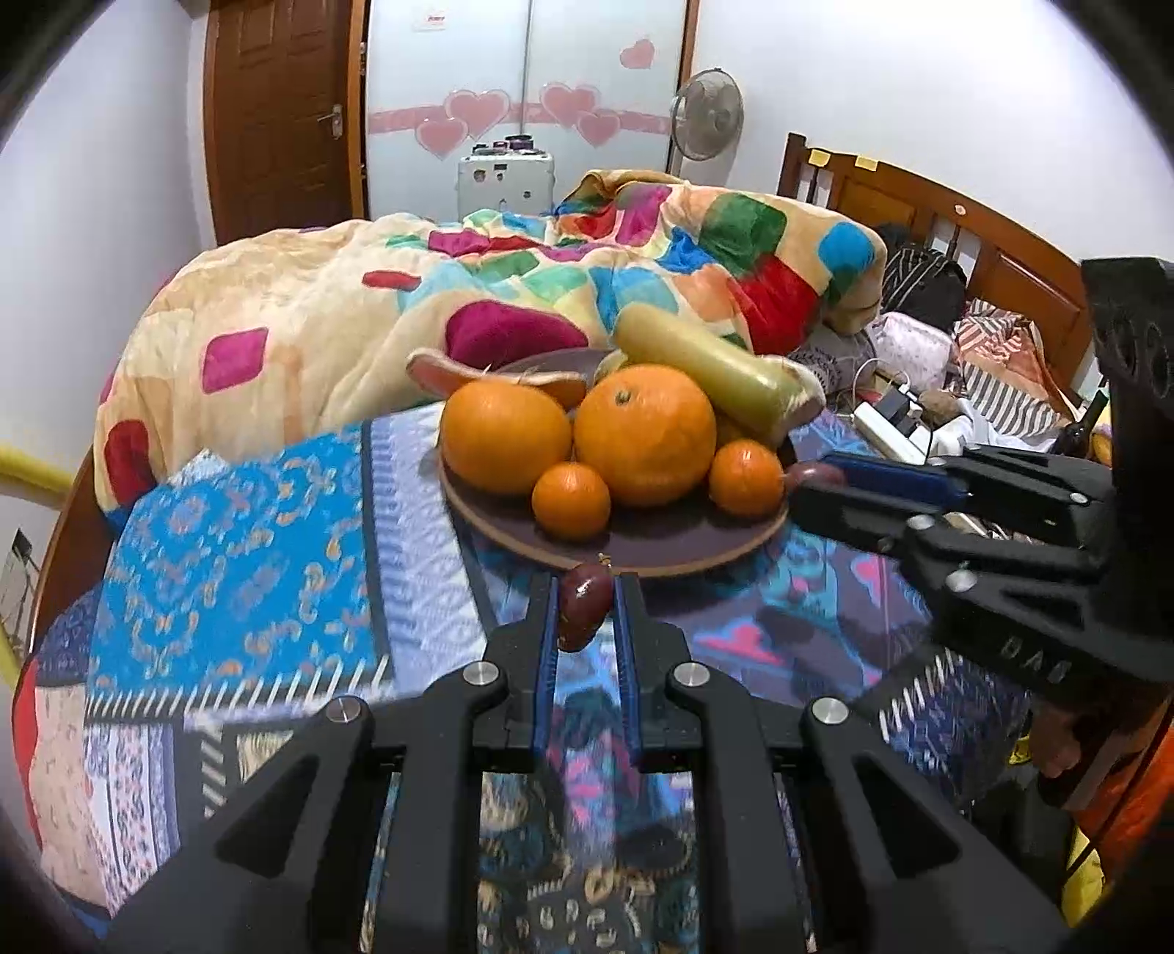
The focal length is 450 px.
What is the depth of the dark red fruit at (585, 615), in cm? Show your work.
Actual span ≈ 2.4 cm
Endpoints: (585, 563), (585, 646)
Span in pixels = 646 - 563 = 83 px
Depth = focal length * actual span / span in pixels = 450 * 2.4 / 83 = 13.0 cm
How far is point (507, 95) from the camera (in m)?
1.395
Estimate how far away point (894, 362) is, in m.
0.775
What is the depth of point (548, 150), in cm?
163.2
